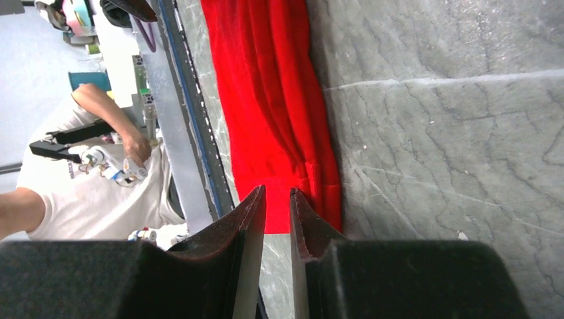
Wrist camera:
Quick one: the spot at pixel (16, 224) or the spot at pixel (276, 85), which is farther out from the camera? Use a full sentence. Ranking the spot at pixel (276, 85) and the spot at pixel (16, 224) by depth, the farther comes out as the spot at pixel (16, 224).
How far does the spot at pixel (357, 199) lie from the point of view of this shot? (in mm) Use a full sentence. The z-distance from the camera to the spot at pixel (357, 199) is 131 mm.
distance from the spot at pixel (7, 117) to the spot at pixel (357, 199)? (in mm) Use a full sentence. The 3D distance between the spot at pixel (7, 117) and the spot at pixel (357, 199) comes to 3153 mm.
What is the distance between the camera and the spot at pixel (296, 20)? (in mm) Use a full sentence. As far as I can tell, the spot at pixel (296, 20) is 128 mm from the camera.
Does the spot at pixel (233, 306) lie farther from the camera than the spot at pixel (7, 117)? No
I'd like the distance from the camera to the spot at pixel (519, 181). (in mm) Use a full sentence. The z-distance from the camera to the spot at pixel (519, 181) is 73 mm.
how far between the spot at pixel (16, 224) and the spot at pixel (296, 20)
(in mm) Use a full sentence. distance from the spot at pixel (16, 224) to the spot at pixel (296, 20) is roughly 1091 mm
